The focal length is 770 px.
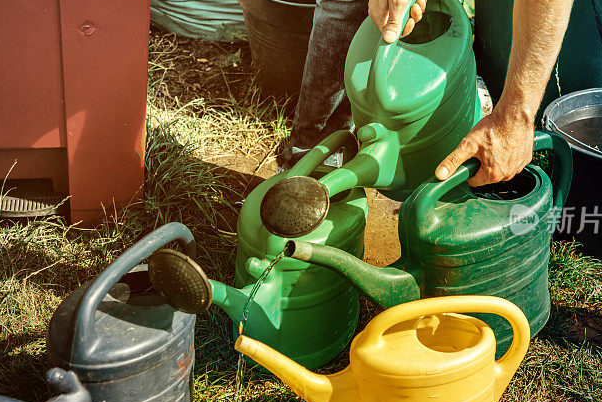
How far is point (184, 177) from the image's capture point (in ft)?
9.64

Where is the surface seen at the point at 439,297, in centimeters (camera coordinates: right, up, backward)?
(35, -24, -190)

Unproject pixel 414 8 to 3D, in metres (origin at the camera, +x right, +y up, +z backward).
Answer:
(0.34, 0.58, -2.31)

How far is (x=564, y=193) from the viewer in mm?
2265

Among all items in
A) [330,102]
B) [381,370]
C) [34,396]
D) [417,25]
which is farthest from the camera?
[330,102]

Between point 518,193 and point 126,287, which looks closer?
point 126,287

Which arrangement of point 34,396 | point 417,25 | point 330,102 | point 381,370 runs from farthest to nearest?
point 330,102
point 417,25
point 34,396
point 381,370

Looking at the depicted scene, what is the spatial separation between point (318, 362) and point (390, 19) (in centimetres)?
101

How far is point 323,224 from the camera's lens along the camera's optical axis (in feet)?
7.09

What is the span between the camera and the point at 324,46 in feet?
9.60

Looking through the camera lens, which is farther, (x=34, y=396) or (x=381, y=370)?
(x=34, y=396)

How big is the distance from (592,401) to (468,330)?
559mm

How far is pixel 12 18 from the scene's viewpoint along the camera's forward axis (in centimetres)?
240

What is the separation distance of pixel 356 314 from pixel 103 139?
1.03 meters

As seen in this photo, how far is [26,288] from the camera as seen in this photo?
2458 mm

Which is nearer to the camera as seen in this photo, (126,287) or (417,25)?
(126,287)

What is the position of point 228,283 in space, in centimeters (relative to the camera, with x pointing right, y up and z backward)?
(-25, -28, -262)

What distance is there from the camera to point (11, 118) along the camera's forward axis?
253 centimetres

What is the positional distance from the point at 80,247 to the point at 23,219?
241 mm

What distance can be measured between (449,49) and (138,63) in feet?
3.28

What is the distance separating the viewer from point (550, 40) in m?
1.87

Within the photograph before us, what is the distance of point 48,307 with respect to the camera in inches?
94.9

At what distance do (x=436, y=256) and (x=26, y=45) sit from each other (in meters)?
1.43
